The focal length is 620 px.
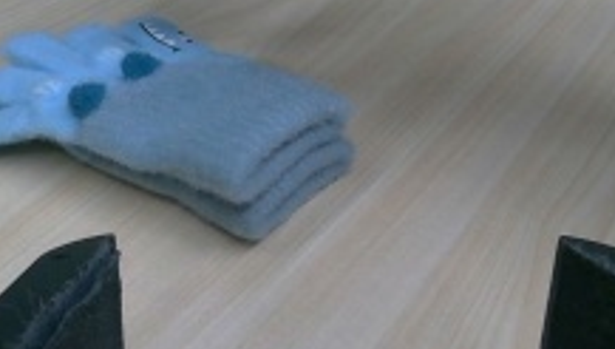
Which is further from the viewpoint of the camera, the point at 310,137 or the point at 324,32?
the point at 324,32

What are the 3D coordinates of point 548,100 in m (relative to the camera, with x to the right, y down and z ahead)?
(0.099, -0.030, 0.263)

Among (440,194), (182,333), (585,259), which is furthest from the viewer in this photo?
(440,194)

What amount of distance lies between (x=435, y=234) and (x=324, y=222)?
36 millimetres

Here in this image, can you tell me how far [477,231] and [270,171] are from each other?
2.84 inches

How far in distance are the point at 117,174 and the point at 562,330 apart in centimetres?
15.5

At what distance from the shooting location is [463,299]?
0.18m

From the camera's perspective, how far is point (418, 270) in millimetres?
191

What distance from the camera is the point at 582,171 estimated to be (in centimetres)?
23.2

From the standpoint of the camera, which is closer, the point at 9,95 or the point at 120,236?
the point at 120,236

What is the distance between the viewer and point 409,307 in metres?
0.18

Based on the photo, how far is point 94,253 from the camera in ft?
0.29

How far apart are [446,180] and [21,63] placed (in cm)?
16.2

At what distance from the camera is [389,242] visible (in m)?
0.20

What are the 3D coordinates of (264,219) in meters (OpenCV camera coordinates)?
(-0.013, 0.014, 0.189)

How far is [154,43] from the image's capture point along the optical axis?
0.755ft

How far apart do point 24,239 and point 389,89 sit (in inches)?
6.01

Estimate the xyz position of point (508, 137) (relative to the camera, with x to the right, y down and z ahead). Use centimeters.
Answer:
(7.7, -1.4, 24.3)

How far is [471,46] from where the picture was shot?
289mm

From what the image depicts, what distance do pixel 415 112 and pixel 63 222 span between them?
0.458 ft

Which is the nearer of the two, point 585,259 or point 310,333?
point 585,259

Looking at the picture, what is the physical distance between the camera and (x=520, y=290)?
0.19m

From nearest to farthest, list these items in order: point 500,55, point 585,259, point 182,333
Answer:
point 585,259 → point 182,333 → point 500,55
